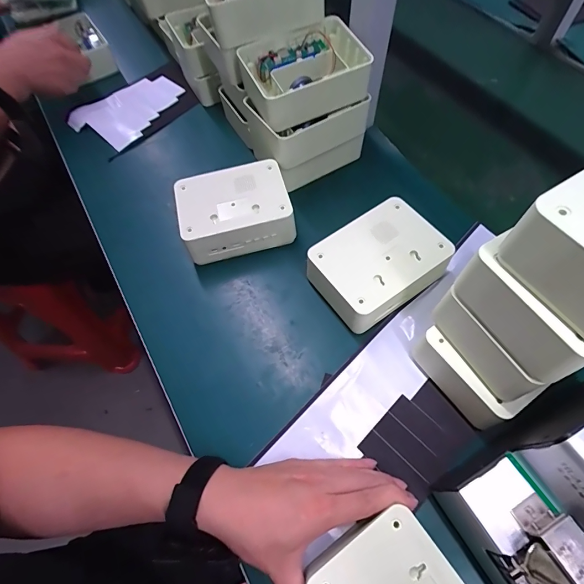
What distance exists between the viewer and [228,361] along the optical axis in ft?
1.39

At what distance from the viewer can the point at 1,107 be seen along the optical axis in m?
0.55

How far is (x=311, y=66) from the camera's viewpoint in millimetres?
452

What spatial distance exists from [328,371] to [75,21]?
80.3 cm

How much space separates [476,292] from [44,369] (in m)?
1.27

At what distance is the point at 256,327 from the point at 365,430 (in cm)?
16.5

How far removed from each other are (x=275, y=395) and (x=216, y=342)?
9.7 centimetres

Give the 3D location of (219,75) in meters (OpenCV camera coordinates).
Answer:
(-0.112, -0.336, 0.566)

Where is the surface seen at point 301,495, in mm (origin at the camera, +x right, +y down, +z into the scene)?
(7, 166, 298)

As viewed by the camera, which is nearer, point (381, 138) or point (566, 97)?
point (381, 138)

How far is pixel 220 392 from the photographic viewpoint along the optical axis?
0.41 meters

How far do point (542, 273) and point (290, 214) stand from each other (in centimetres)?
27.8

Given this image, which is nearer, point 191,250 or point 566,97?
point 191,250

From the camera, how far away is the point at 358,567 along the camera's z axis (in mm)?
281

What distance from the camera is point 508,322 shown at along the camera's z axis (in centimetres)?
27.6

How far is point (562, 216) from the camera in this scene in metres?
0.21

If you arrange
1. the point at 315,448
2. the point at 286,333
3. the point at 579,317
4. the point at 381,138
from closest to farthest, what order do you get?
the point at 579,317, the point at 315,448, the point at 286,333, the point at 381,138

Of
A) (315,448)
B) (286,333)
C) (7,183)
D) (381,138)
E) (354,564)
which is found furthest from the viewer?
(7,183)

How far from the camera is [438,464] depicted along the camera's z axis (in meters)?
0.35

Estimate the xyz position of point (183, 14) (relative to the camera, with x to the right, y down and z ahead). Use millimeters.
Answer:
(-170, -438, 575)

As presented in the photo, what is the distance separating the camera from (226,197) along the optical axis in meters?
0.46

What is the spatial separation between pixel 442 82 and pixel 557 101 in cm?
31.0

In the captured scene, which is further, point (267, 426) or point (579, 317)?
point (267, 426)
